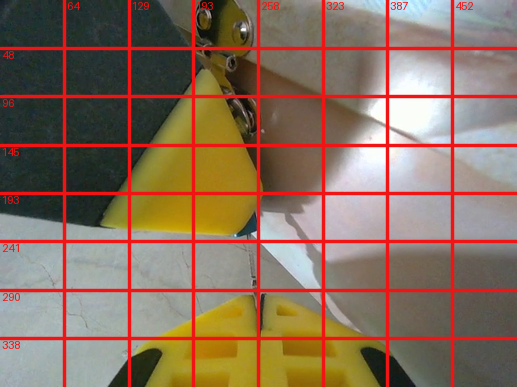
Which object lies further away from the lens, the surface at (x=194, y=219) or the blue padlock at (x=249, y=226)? The blue padlock at (x=249, y=226) is deeper.
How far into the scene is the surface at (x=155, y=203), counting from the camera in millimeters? The depth is 63 millimetres.
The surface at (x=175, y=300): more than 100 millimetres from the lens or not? Yes
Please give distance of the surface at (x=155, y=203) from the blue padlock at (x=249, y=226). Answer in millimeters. I get 39 millimetres.
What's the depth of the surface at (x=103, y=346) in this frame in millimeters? Depth: 192 millimetres.
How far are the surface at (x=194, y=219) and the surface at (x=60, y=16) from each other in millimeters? Around 45 millimetres.
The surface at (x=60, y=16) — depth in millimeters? Around 50 millimetres.
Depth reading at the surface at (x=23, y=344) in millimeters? I'd say 210 millimetres.
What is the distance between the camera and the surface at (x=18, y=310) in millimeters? Looks like 226 millimetres.
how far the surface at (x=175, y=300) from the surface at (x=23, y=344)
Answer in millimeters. Best guess: 113 millimetres.
